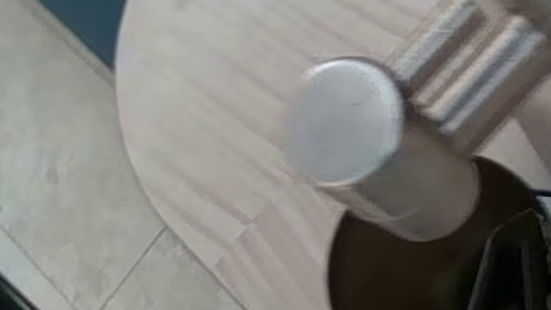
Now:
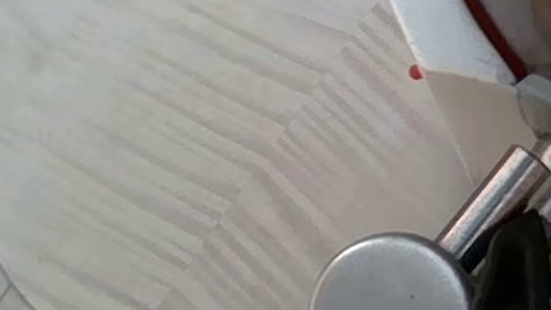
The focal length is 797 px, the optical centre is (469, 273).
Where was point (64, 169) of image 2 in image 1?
[193, 92]
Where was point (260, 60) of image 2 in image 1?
[367, 5]
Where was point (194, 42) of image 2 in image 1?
out of view
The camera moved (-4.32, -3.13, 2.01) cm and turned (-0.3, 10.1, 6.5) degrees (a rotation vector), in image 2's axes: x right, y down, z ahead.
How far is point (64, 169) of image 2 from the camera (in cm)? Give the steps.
Same point in image 1: (193, 92)
Lens distortion: small
Without the rotation = (193, 92) rotated by (0.3, -10.1, -6.5) degrees = (2, 116)
Parallax in x = 2 - 64 = -62 px
Pixels from centre = 2 - 469 = -467 px
Depth = (focal length * move right - pixels from centre * move ahead) / parallax = (797 * (-4.32) - (-467) * 2.01) / (-62) = (-3443.04 - (-938.67)) / (-62) = -2504.37 / (-62) = 40.4 cm
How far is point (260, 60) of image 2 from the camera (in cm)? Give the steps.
Same point in image 1: (367, 5)
Lens distortion: small
Without the rotation = (367, 5) rotated by (0.3, -10.1, -6.5) degrees = (187, 11)
Parallax in x = 187 - 260 = -73 px
Pixels from centre = 187 - 469 = -282 px
Depth = (focal length * move right - pixels from centre * move ahead) / parallax = (797 * (-4.32) - (-282) * 2.01) / (-73) = (-3443.04 - (-566.82)) / (-73) = -2876.22 / (-73) = 39.4 cm
